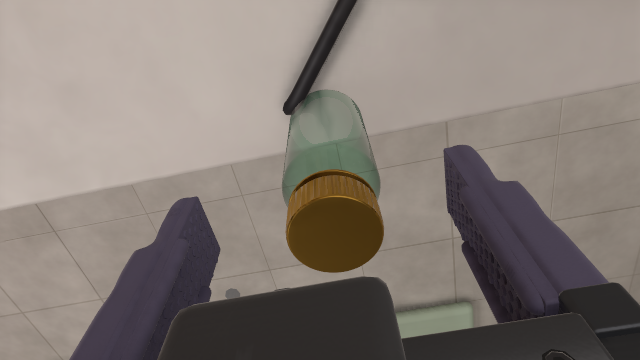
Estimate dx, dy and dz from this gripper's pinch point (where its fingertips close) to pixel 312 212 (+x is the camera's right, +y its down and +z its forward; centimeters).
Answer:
(-0.5, 0.4, -0.4)

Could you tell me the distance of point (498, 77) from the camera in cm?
25.2

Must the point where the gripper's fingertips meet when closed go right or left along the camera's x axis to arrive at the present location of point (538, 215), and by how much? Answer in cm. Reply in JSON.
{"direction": "right", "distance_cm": 5.6}

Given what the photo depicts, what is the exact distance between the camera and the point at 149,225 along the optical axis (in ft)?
3.985

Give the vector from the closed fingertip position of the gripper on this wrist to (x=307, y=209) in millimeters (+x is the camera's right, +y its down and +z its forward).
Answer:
(-7, 3, -5)

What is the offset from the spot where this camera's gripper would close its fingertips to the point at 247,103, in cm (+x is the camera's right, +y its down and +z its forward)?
(-4.9, -5.8, 9.9)

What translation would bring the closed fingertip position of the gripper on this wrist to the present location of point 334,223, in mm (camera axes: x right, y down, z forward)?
(4, 8, -1)

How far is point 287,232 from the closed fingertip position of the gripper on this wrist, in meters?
0.019

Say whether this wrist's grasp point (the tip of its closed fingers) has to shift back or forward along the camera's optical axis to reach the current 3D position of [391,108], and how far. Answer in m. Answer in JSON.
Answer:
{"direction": "forward", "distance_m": 0.103}

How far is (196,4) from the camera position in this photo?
0.745 ft

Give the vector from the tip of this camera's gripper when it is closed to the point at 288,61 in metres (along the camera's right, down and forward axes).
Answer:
(-0.021, -0.082, 0.086)

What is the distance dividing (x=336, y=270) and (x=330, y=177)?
4.0 centimetres

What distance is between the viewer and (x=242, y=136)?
0.269m

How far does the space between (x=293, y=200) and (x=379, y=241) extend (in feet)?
0.128

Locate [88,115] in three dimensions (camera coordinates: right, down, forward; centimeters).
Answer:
(-15.1, -4.2, 26.0)

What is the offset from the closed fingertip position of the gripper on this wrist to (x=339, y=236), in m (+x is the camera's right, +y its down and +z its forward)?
(0.006, 0.014, 0.002)

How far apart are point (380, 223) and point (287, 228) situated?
3.7 centimetres

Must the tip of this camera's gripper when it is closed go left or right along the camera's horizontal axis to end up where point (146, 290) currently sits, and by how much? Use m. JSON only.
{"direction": "left", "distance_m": 0.051}

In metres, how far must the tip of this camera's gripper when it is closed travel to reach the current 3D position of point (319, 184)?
0.007

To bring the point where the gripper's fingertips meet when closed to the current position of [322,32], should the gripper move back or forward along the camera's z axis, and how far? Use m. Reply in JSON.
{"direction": "forward", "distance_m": 0.072}
